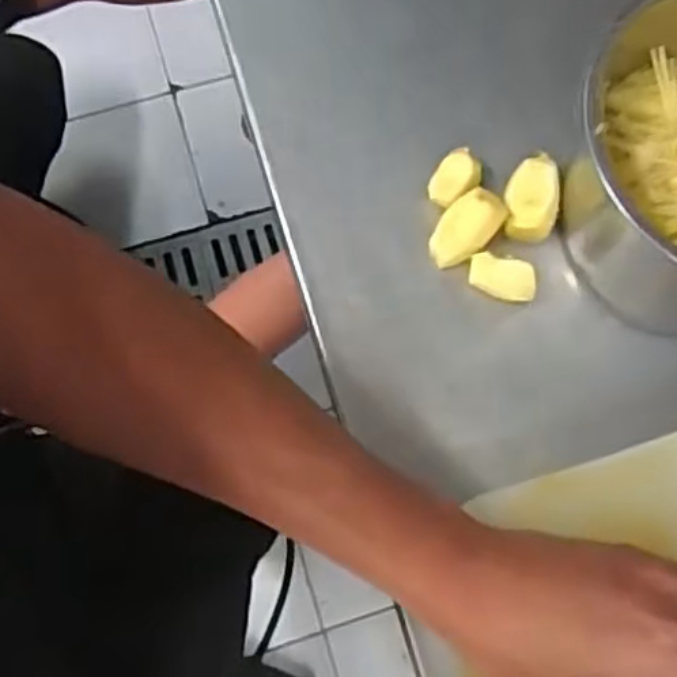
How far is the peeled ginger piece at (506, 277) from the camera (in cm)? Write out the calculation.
Edges: (467, 270), (536, 287)
Actual size ≈ 3.7 cm
Apparent size = √((536 - 467)² + (287 - 270)²) = 71 px
Focal length ≈ 850 px
Distance from the camera = focal length × actual size / apparent size = 850 × 3.7 / 71 = 44.3 cm
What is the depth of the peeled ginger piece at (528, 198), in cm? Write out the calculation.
Edges: (532, 155), (532, 243)
Actual size ≈ 4.7 cm
Apparent size = 243 - 155 = 88 px
Distance from the camera = focal length × actual size / apparent size = 850 × 4.7 / 88 = 45.4 cm
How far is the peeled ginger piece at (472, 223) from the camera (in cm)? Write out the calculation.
Edges: (433, 262), (499, 196)
Actual size ≈ 4.9 cm
Apparent size = √((499 - 433)² + (262 - 196)²) = 93 px
Distance from the camera = focal length × actual size / apparent size = 850 × 4.9 / 93 = 44.8 cm
